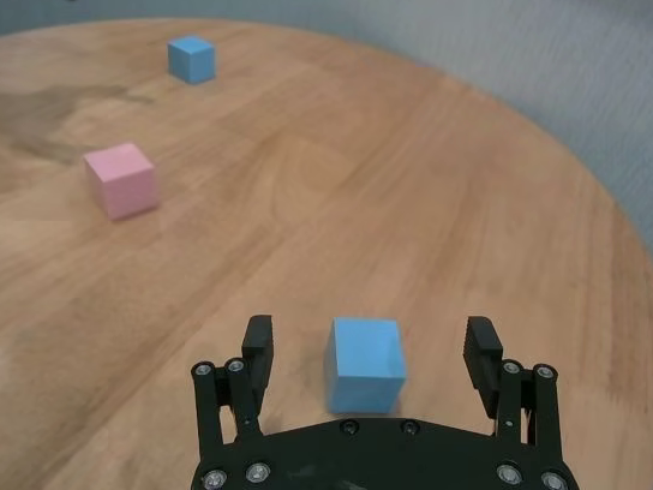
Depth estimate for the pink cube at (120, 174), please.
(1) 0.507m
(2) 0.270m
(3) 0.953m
(2) 0.270m
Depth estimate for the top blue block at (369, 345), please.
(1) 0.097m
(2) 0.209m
(2) 0.209m
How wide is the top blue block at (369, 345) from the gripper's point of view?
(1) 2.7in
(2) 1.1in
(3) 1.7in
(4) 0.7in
(2) 1.1in
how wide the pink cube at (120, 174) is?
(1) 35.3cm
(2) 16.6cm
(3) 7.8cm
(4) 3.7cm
(4) 3.7cm
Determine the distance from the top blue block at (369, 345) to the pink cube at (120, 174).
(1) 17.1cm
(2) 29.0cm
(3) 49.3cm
(1) 17.1cm
